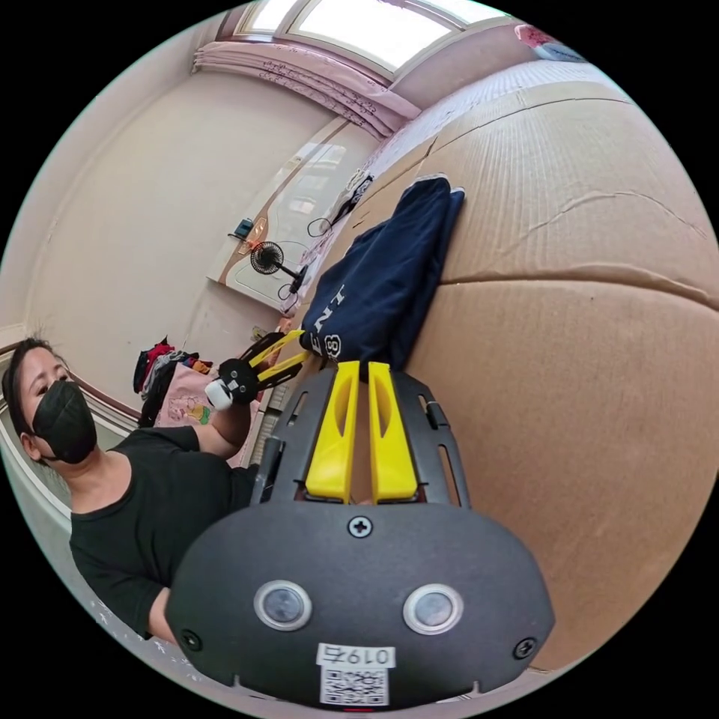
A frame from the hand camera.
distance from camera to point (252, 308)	1.234 m.
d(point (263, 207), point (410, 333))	1.515 m.
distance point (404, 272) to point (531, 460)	0.177 m.
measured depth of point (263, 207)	1.071 m.
